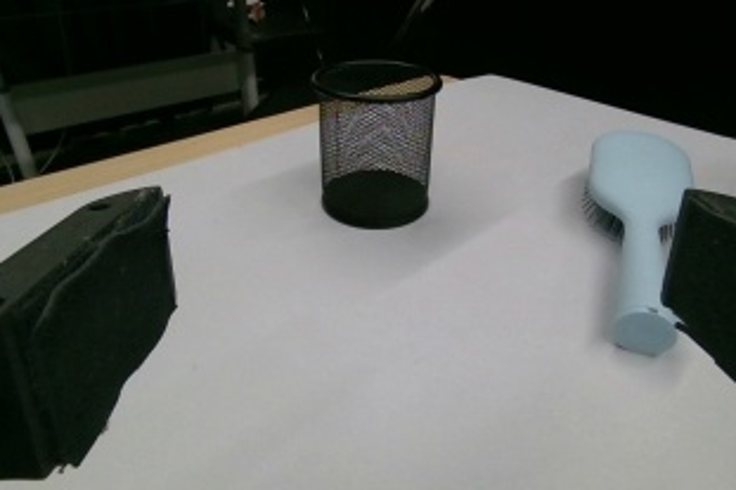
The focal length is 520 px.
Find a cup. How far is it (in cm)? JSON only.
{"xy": [377, 143], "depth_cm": 33.7}
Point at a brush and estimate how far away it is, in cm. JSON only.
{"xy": [635, 230], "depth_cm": 32.0}
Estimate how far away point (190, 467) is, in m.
0.210
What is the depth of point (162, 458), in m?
0.214
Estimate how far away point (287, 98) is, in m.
1.235
